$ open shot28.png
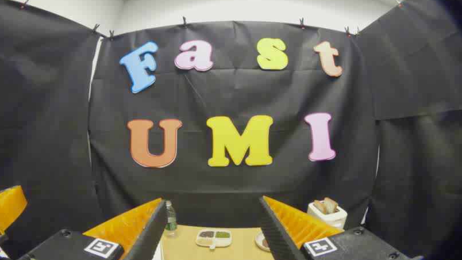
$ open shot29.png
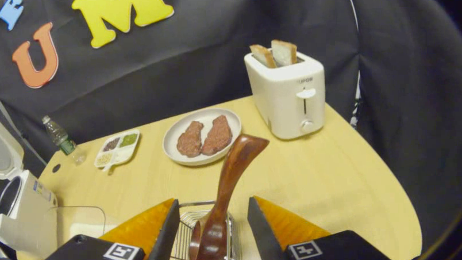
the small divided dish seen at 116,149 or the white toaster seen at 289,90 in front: the white toaster
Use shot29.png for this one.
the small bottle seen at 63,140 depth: 41.7 cm
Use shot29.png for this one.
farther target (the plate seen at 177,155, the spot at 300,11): the spot at 300,11
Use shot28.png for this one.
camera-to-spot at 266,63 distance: 106.6 cm
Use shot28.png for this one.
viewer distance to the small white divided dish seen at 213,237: 72.3 cm
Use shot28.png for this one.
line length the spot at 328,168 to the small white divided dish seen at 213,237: 76.9 cm
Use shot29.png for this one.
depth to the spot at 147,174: 39.5 cm
